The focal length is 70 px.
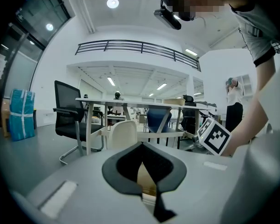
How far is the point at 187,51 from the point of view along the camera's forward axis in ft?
11.21

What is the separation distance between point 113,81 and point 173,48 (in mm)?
3828

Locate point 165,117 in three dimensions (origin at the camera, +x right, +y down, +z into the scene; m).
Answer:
(0.271, 0.063, 0.726)

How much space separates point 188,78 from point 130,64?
7.938ft

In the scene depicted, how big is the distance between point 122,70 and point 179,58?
267.0 cm

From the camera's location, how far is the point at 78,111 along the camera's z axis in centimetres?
81.8

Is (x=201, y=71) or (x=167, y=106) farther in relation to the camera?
(x=201, y=71)

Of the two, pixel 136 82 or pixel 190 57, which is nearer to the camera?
pixel 190 57

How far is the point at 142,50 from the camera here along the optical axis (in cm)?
215.0

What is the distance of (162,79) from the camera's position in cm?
348.2

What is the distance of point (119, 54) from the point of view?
75.67 inches

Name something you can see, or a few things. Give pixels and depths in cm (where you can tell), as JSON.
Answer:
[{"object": "white chair", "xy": [123, 134], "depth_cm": 29.0}, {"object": "office chair", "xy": [70, 117]}]

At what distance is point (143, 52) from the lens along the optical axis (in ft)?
7.25

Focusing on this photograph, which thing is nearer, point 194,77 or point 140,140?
point 140,140

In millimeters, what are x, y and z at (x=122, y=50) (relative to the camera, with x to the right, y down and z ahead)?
(-690, -2420, 2106)

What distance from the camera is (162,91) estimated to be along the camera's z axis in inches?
183.67

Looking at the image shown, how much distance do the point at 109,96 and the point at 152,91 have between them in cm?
380.0

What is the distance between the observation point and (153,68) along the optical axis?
7.519 ft
